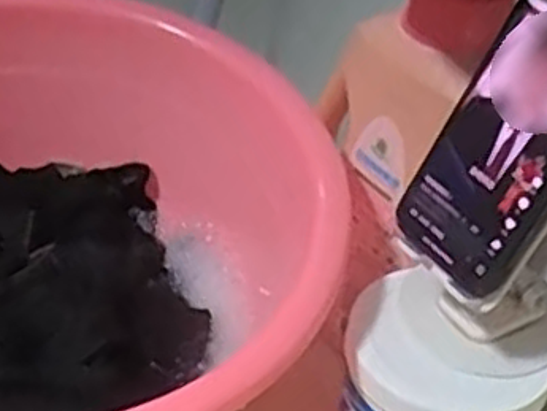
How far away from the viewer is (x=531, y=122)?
1.514 ft

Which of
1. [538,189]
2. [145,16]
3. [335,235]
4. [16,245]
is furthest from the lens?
[145,16]

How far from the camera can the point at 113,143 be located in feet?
2.286

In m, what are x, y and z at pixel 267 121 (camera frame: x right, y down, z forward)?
(-0.005, -0.057, 0.639)

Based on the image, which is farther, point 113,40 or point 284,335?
point 113,40

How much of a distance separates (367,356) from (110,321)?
161 millimetres

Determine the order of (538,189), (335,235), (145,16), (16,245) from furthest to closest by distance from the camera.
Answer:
(145,16), (16,245), (335,235), (538,189)

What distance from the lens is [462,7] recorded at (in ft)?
1.753

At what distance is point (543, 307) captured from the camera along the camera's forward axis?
54.1 centimetres

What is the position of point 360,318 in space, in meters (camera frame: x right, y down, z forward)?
(0.050, 0.065, 0.543)

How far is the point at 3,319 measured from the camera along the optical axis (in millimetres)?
541

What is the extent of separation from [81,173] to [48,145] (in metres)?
0.034

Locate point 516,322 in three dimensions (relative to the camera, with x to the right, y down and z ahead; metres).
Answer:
(0.136, 0.066, 0.536)

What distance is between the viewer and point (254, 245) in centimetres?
65.8

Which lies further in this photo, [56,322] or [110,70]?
[110,70]

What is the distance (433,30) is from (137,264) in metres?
0.251

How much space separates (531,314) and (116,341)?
24.2 cm

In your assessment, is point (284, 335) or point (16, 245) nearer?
point (284, 335)

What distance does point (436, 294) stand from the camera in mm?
554

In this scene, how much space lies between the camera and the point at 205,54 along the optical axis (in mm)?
640

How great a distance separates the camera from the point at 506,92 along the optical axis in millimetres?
472

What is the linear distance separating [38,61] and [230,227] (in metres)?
0.182
